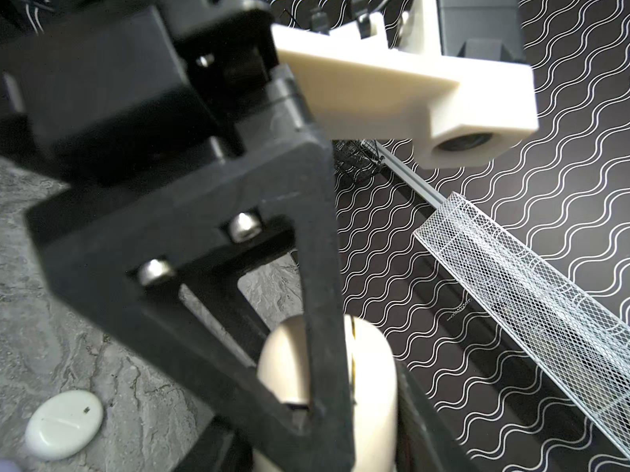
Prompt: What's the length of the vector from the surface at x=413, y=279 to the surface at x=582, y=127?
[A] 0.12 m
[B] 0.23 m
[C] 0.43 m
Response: [C] 0.43 m

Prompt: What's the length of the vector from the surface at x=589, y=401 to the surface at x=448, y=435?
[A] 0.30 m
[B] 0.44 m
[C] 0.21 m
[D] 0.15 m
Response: [B] 0.44 m

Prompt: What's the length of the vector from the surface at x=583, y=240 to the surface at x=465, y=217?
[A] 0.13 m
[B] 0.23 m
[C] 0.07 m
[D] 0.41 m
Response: [B] 0.23 m

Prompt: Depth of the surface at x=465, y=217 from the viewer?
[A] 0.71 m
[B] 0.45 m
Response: [B] 0.45 m

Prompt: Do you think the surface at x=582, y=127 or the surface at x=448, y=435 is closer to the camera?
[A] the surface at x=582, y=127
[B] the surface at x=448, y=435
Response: [B] the surface at x=448, y=435

